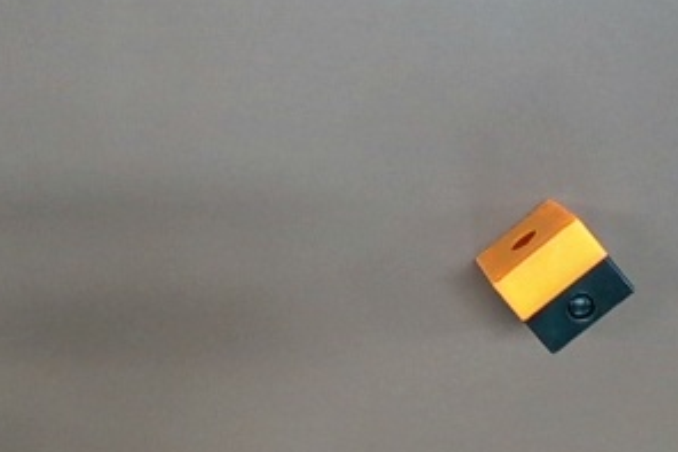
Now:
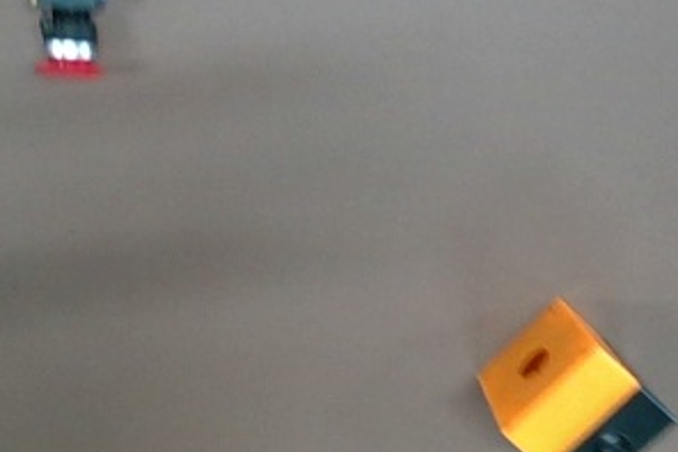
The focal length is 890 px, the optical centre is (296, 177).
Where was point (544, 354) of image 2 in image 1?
[532, 234]
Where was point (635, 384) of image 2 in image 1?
[603, 253]
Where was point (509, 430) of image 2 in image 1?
[498, 281]
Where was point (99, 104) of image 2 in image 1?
out of view
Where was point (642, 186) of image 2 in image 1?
[626, 112]
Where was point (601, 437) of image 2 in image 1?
[572, 296]
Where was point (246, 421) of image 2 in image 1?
[278, 275]
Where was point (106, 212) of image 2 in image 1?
[189, 81]
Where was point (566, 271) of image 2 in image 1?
[558, 176]
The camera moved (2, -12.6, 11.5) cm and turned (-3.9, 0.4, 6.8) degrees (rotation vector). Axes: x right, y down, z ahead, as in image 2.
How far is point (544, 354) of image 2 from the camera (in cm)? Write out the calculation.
In image 1: (532, 234)
Lens distortion: small
Without the rotation = (532, 234) rotated by (3.9, -0.4, -6.8) degrees = (527, 146)
Disparity in y = 146 - 354 = -208 px
Pixels from centre = 146 - 177 = -31 px
Depth = (focal length * move down - pixels from centre * move ahead) / disparity = (890 * (-12.6) - (-31) * 11.5) / (-208) = (-11214 - (-356.5)) / (-208) = -10857.5 / (-208) = 52.2 cm
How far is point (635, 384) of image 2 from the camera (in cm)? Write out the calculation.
In image 1: (603, 253)
Lens distortion: small
Without the rotation = (603, 253) rotated by (3.9, -0.4, -6.8) degrees = (599, 156)
Disparity in y = 156 - 384 = -228 px
Pixels from centre = 156 - 177 = -21 px
Depth = (focal length * move down - pixels from centre * move ahead) / disparity = (890 * (-12.6) - (-21) * 11.5) / (-228) = (-11214 - (-241.5)) / (-228) = -10972.5 / (-228) = 48.1 cm
